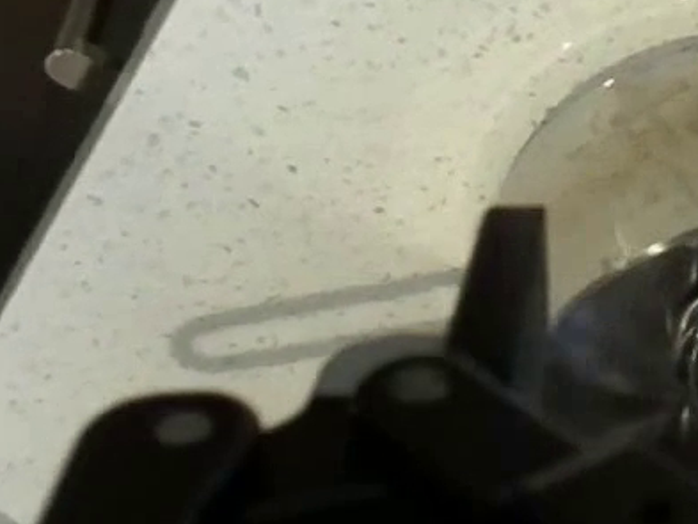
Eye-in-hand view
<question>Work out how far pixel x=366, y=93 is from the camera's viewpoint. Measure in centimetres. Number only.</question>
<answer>43.2</answer>
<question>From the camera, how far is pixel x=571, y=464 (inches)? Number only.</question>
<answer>3.9</answer>
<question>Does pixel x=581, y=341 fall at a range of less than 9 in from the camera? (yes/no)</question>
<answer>No</answer>
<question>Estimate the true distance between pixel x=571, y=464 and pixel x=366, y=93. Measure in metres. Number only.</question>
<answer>0.341</answer>
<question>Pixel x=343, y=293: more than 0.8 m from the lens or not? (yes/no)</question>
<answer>No</answer>
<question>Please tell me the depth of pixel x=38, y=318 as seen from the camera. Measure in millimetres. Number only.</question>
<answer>503</answer>
